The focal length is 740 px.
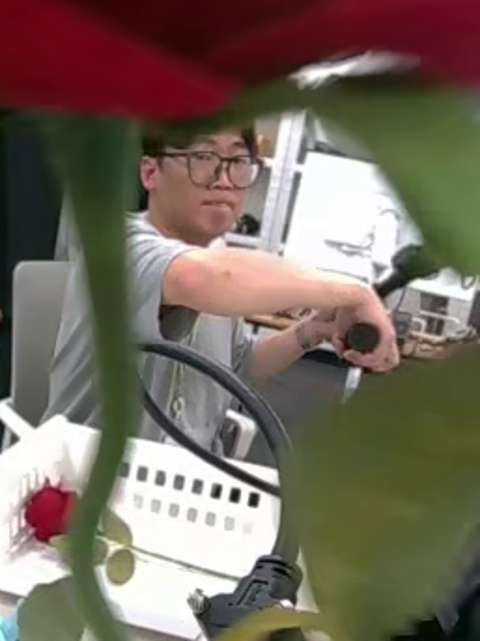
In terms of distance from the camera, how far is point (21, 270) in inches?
61.55

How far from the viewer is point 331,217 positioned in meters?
3.115

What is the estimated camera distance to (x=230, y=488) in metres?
0.927

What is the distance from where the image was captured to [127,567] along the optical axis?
0.776 meters

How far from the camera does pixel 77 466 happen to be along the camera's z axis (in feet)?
3.114

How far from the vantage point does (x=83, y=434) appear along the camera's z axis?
0.947 m

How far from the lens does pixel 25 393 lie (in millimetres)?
1581

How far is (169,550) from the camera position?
34.35 inches

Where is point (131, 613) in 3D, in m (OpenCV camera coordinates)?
(-0.109, 0.297, 0.710)

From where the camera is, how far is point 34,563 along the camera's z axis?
0.789m
